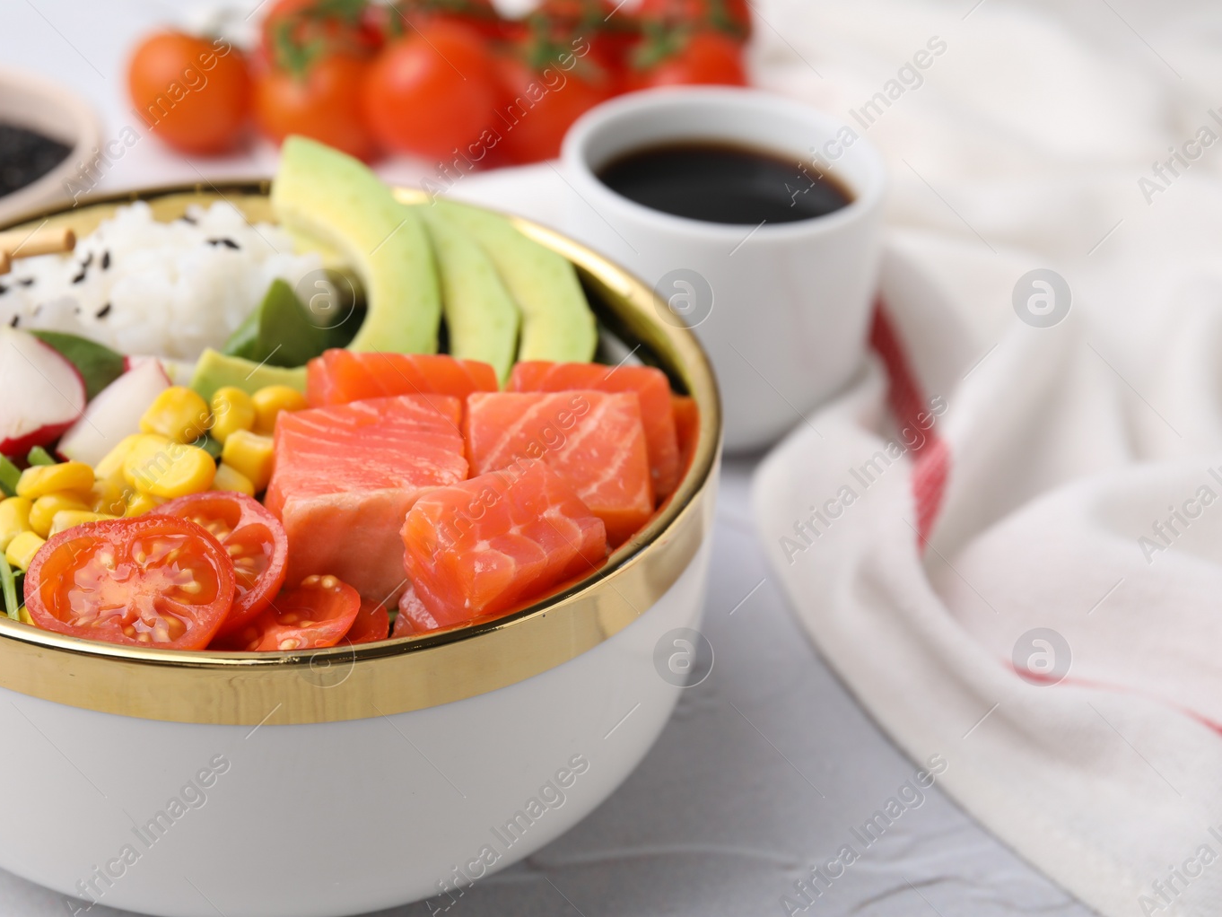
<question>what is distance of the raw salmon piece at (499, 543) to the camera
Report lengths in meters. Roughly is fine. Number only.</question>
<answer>0.28</answer>
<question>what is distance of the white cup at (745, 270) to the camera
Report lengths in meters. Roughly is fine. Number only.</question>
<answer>0.40</answer>
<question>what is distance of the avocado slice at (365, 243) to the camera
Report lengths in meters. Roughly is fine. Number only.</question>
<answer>0.36</answer>
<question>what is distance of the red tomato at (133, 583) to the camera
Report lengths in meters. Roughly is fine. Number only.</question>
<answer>0.29</answer>
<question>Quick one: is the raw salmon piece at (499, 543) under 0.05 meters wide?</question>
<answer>Yes.</answer>
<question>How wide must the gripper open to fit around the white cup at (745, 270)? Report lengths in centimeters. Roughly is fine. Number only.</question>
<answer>8</answer>
